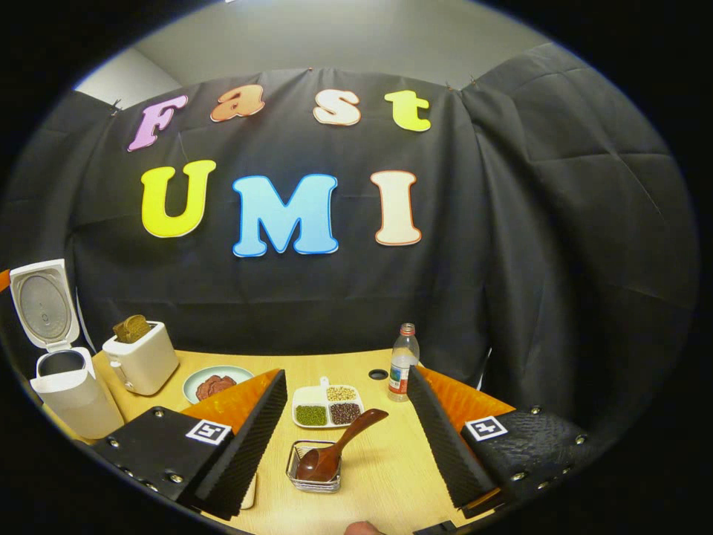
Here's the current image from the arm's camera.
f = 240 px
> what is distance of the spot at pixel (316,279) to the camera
Approximately 76.4 cm.
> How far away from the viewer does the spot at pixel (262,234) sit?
Approximately 72.7 cm.
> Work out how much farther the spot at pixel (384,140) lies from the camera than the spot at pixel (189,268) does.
Depth difference is 11.1 cm.
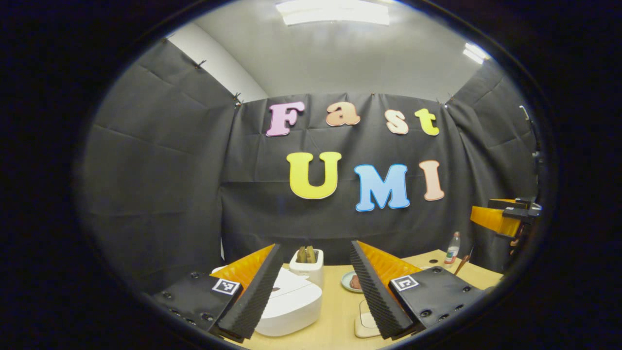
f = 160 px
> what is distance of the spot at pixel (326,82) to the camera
Approximately 242.9 cm.
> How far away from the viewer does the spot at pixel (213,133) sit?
Approximately 99.7 cm.
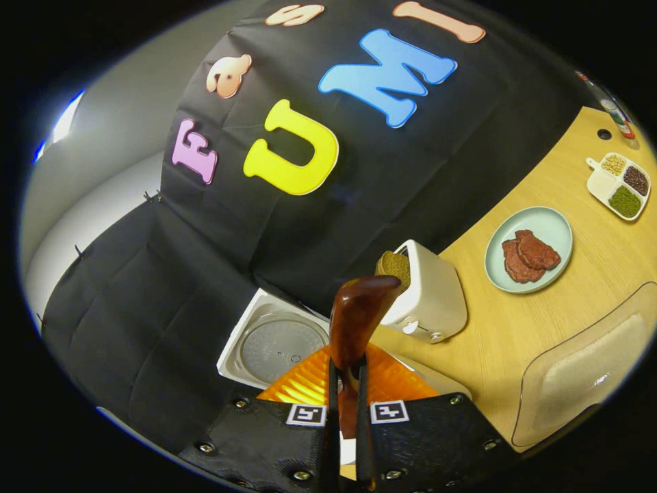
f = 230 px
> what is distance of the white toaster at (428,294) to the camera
Approximately 34.7 cm.
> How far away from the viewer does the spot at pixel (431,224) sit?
Approximately 64.4 cm.
